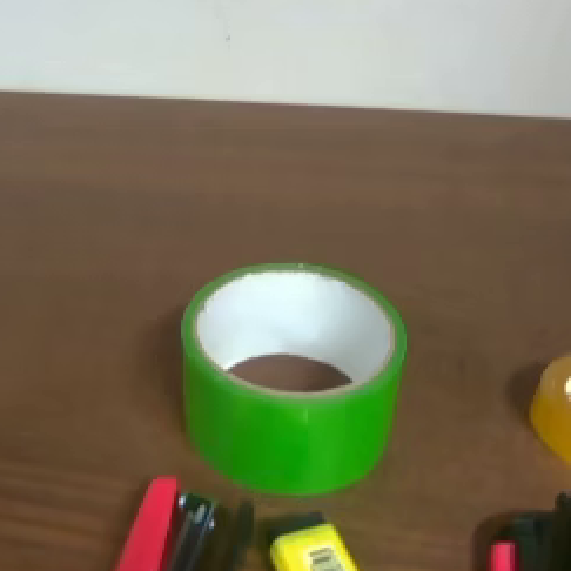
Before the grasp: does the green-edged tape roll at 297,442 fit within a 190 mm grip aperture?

Yes

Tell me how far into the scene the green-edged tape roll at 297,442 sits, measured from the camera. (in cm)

28.0 cm

